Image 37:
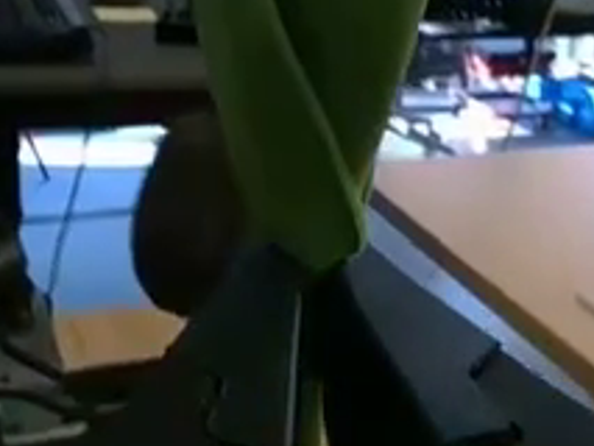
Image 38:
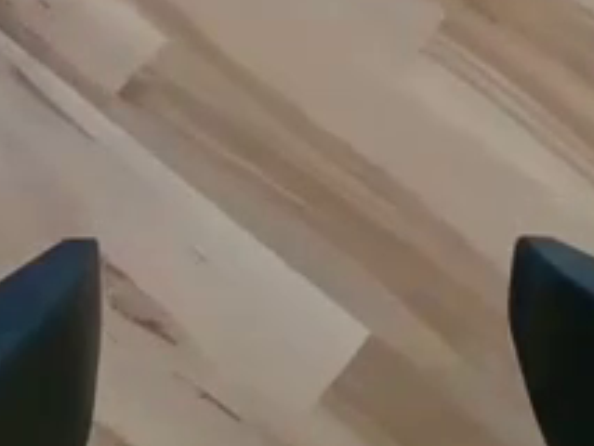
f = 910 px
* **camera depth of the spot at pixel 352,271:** 36 centimeters
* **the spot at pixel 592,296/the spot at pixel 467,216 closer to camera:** the spot at pixel 592,296
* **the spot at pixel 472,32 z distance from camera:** 38 centimeters
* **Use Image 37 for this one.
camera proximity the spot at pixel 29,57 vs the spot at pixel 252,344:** the spot at pixel 252,344
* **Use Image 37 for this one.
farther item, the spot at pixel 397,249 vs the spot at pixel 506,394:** the spot at pixel 397,249
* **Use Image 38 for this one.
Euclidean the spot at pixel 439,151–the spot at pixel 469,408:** 10 centimeters
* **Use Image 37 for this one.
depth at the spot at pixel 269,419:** 7 centimeters
